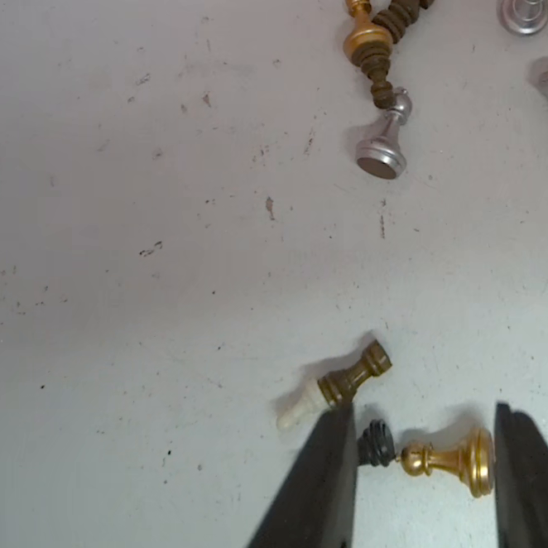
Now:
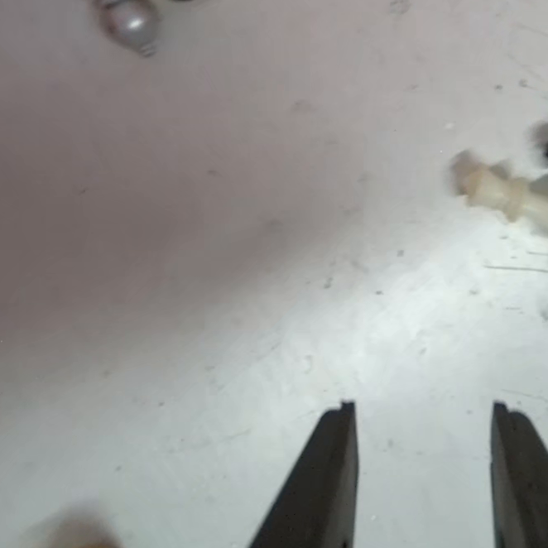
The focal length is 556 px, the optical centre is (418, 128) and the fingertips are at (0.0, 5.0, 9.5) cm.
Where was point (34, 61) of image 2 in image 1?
[518, 151]
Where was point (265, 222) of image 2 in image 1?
out of view
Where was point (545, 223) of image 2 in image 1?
out of view
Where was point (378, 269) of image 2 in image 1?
out of view
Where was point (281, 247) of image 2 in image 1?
out of view
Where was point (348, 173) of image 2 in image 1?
out of view
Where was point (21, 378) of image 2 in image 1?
[466, 314]
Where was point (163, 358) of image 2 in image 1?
[539, 331]
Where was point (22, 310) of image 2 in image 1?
[477, 275]
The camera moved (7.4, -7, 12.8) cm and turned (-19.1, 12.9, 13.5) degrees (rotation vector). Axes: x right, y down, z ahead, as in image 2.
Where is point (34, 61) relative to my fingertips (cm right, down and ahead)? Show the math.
Match in image 1: (518, 151)
Lens distortion: small
Without the rotation = (518, 151) rotated by (19.1, -12.9, -13.5) degrees = (374, -47)
Disparity in x = 374 - 34 = 340 px
Pixels from centre = 374 - 418 = -44 px
Depth = (focal length * move right - pixels from centre * move ahead) / disparity = (556 * 7.4 - (-44) * 12.8) / 340 = (4114.4 - (-563.2)) / 340 = 4677.6 / 340 = 13.8 cm
Right of the camera = (x - centre x) * depth / focal length = (34 - 418) * 13.8 / 556 = -9.5 cm
Down from the camera = (y - centre y) * depth / focal length = (61 - 128) * 13.8 / 556 = -1.7 cm
From the fingertips = (right, down, depth) - fingertips = (-9.5, -1.7, 13.8) - (0.0, 5.0, 9.5) = (-9.5, -6.7, 4.3) cm
Between the fingers? no
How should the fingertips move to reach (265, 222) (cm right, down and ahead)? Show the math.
Match in image 1: out of view, so can't triangulate
Estimated depth ~ 15.4 cm
Right of the camera ~ -4.3 cm
Down from the camera ~ 2.4 cm
From the fingertips = (right, down, depth) - fingertips = (-4.3, 2.4, 15.4) - (0.0, 5.0, 9.5) = (-4.3, -2.6, 5.9) cm
Between the fingers? no
